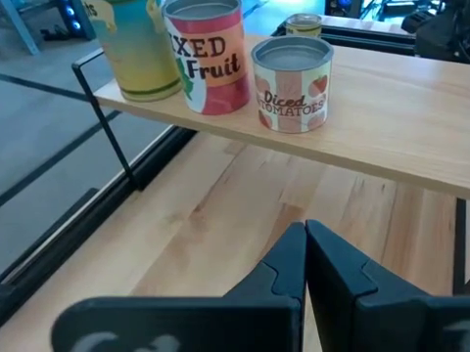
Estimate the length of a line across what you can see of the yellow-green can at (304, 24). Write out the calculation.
True size ≈ 6.5 cm
Endpoints: (286, 23), (321, 26)
Size in the image = sqrt((321 - 286)^2 + (26 - 23)^2) = 35 px
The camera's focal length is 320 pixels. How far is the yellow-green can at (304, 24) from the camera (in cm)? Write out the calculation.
Distance from the camera = focal length * true size / size in the image = 320 * 6.5 / 35 = 59.4 cm
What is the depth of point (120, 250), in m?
0.36
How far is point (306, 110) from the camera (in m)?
0.26
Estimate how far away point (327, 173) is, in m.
0.44
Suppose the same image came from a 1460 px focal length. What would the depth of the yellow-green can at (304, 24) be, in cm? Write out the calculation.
Distance from the camera = focal length * true size / size in the image = 1460 * 6.5 / 35 = 271.1 cm
